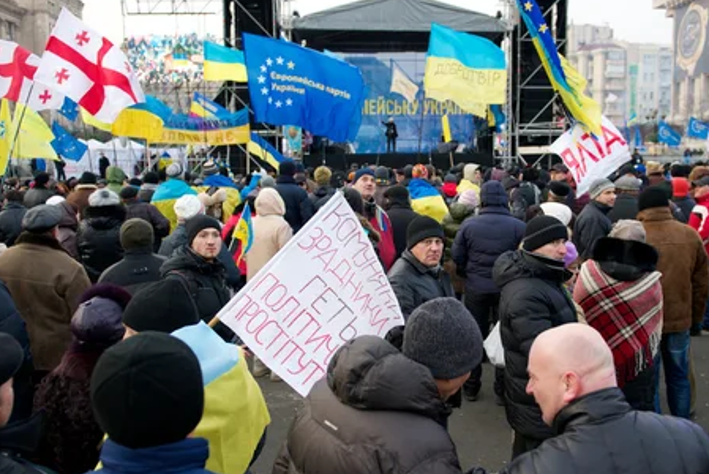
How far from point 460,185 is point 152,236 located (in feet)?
15.2

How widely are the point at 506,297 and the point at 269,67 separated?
4.91m

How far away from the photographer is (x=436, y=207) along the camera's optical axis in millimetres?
7700

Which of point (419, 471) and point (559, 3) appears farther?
point (559, 3)

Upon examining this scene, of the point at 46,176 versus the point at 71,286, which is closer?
the point at 71,286

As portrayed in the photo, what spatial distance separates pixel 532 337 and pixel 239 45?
50.2ft

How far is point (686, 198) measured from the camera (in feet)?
27.7

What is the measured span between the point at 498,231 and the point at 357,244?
2.88 metres

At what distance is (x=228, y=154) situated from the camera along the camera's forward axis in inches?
687

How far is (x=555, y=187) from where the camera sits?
7592 mm

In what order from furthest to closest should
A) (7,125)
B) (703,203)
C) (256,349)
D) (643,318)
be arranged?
(7,125)
(703,203)
(643,318)
(256,349)

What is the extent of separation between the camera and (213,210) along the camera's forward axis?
8612 millimetres

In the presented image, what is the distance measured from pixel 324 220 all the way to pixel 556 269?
4.62 ft

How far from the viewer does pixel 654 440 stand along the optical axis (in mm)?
1928

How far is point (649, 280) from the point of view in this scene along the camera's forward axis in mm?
3822

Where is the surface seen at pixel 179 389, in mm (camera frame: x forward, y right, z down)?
(1644, -387, 337)

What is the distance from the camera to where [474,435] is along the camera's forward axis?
5.27 m

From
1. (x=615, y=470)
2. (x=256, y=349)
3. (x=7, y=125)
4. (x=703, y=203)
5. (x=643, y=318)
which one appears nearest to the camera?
(x=615, y=470)

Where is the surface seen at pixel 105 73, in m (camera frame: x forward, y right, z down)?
(8.42, -2.78, -1.82)

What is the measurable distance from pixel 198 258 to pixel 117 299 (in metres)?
1.73

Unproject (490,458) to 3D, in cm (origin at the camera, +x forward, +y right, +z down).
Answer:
(486, 90, 147)

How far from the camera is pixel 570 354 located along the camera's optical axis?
6.69 feet

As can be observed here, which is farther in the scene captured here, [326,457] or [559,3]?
[559,3]
